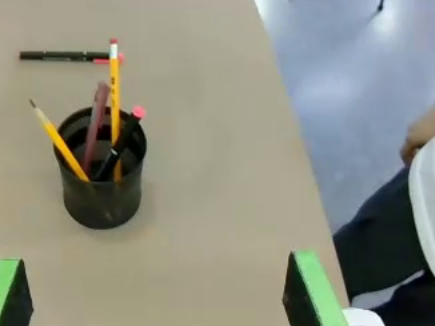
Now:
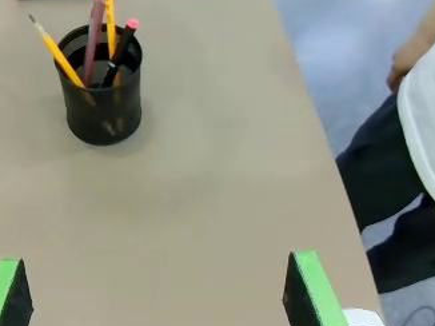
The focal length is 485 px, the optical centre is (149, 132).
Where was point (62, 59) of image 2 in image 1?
[61, 145]
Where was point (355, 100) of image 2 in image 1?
[353, 154]
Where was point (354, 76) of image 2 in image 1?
[353, 129]
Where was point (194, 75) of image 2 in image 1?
[197, 156]
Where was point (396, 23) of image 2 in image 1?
[399, 75]
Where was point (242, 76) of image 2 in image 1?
[246, 160]
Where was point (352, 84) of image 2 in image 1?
[351, 137]
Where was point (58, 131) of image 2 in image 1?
[54, 211]
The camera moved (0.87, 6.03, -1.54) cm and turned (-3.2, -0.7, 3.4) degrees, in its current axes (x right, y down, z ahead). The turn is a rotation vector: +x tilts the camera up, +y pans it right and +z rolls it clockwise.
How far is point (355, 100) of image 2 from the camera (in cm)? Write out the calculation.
In image 1: (353, 154)
Lens distortion: too large to triangulate
Estimated depth: about 175.1 cm
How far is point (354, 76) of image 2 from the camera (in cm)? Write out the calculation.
In image 1: (353, 129)
Lens distortion: too large to triangulate
Estimated depth: about 181.3 cm
